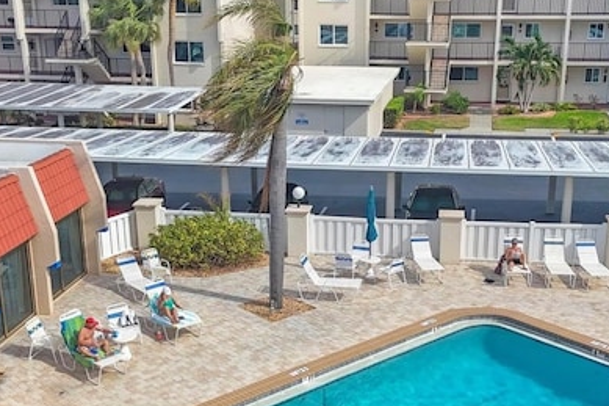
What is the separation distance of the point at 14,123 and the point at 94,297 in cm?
2318

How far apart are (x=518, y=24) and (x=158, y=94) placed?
2513cm

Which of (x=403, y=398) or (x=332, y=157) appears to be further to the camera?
(x=332, y=157)

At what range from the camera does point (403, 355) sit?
16.9 m

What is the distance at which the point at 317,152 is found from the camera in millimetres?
24184

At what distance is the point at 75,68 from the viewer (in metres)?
48.7

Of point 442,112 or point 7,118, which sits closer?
point 7,118

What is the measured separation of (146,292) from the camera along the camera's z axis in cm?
1789

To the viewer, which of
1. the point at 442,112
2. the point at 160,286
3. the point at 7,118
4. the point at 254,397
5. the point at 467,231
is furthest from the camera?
the point at 442,112

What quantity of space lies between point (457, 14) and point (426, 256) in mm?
31555

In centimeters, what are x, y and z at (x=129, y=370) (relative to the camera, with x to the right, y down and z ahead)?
(-345, 330, 1583)

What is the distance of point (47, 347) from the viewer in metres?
16.4

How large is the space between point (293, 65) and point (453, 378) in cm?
726

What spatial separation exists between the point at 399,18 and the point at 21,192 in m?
35.3

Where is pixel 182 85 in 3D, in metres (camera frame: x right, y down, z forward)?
(-7.02, -6.73, 47.16)

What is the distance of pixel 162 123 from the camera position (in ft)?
141

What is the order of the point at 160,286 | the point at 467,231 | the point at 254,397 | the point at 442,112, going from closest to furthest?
1. the point at 254,397
2. the point at 160,286
3. the point at 467,231
4. the point at 442,112

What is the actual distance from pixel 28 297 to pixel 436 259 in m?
10.2

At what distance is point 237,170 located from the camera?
32.4m

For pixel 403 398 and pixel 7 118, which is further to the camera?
pixel 7 118

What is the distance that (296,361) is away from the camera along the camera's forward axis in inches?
634

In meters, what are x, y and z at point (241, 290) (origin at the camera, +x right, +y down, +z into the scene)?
(-1.55, 2.17, 19.94)

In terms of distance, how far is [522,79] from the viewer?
4670cm
